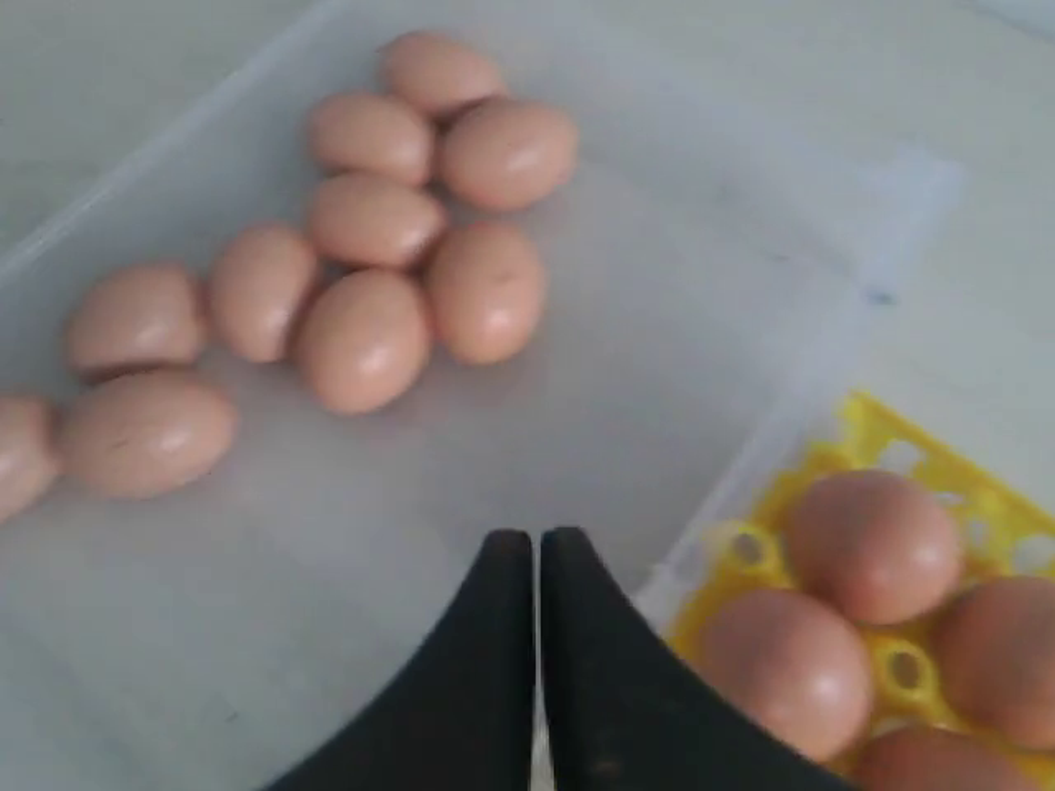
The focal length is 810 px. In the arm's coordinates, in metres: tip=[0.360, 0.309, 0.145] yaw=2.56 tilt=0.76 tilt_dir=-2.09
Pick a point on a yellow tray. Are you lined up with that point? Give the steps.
Yellow tray: at (1009, 536)
Spot straight below the gripper: (544, 654)
Error right in the picture ≈ 0.145 m
Error up in the picture ≈ 0.036 m
Picture right, in the arm's axes = (cos(yaw), sin(yaw)) = (cos(2.56), sin(2.56)) = (-0.836, 0.549)
Picture up, in the arm's axes = (-sin(yaw), cos(yaw)) = (-0.549, -0.836)
Move = error right × picture right + error up × picture up = 0.145 × (-0.836, 0.549) + 0.036 × (-0.549, -0.836) = (-0.141, 0.050) m
New position = tip + move = (0.360, 0.309) + (-0.141, 0.050) = (0.219, 0.359) m
Length of the move = √((-0.141)² + 0.050²) = 0.150 m
Lined up (within 0.02 m)? 0.150 ≥ 0.02, so no
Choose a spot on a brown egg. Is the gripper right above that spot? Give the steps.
Brown egg: at (144, 435)
Spot straight below the gripper: (544, 654)
Error right in the picture ≈ -0.132 m
Error up in the picture ≈ 0.065 m
Picture right, in the arm's axes = (cos(yaw), sin(yaw)) = (cos(2.56), sin(2.56)) = (-0.836, 0.549)
Picture up, in the arm's axes = (-sin(yaw), cos(yaw)) = (-0.549, -0.836)
Move = error right × picture right + error up × picture up = -0.132 × (-0.836, 0.549) + 0.065 × (-0.549, -0.836) = (0.075, -0.127) m
New position = tip + move = (0.360, 0.309) + (0.075, -0.127) = (0.435, 0.182) m
Length of the move = √(0.075² + (-0.127)²) = 0.147 m
Lined up (within 0.02 m)? 0.147 ≥ 0.02, so no
